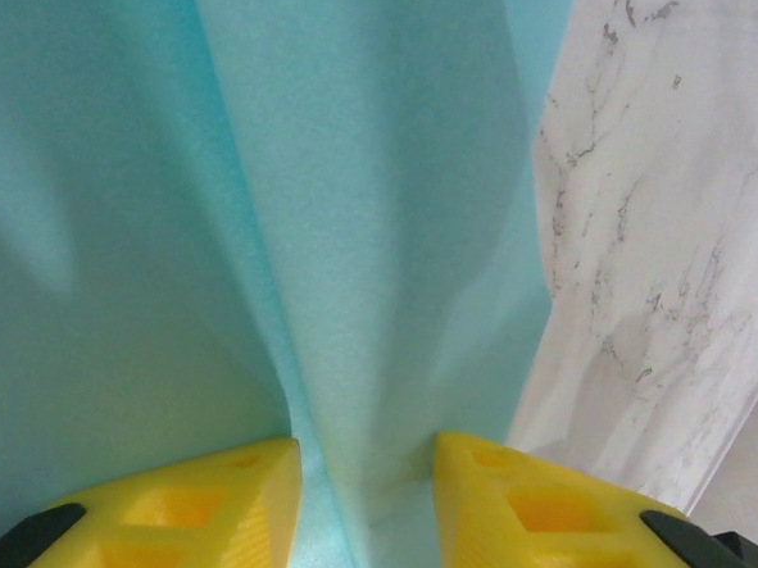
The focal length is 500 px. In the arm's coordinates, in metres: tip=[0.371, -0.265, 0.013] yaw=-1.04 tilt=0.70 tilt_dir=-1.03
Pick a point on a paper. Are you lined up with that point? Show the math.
Paper: at (371, 226)
Going straight down, the gripper lands at: (346, 443)
Offset right in the picture ≈ 0.006 m
Offset up in the picture ≈ 0.043 m
Picture right, in the arm's axes = (cos(yaw), sin(yaw)) = (cos(-1.04), sin(-1.04)) = (0.506, -0.862)
Picture up, in the arm's axes = (-sin(yaw), cos(yaw)) = (0.862, 0.506)
Move = offset right * picture right + offset up * picture up = 0.006 * (0.506, -0.862) + 0.043 * (0.862, 0.506) = (0.040, 0.017) m
New position = tip + move = (0.371, -0.265) + (0.040, 0.017) = (0.411, -0.248) m
Length of the move = sqrt(0.040^2 + 0.017^2) = 0.043 m
Lined up (within 0.02 m)? 0.043 >= 0.02, so no
